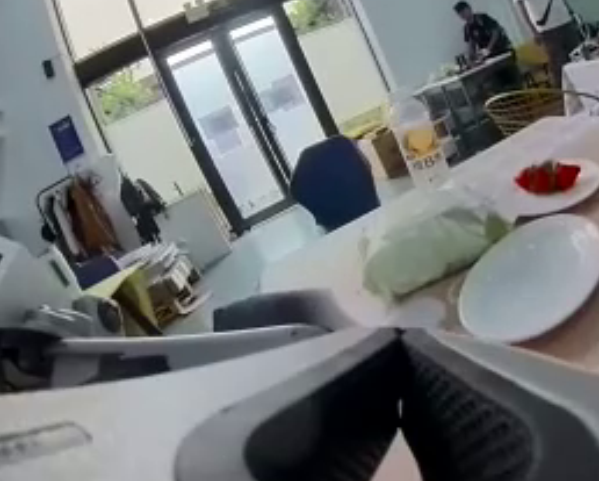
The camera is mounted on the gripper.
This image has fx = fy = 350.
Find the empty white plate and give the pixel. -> column 530, row 280
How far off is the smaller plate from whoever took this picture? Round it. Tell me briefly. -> The camera is separated from the smaller plate by 13 in.
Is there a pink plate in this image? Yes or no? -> No.
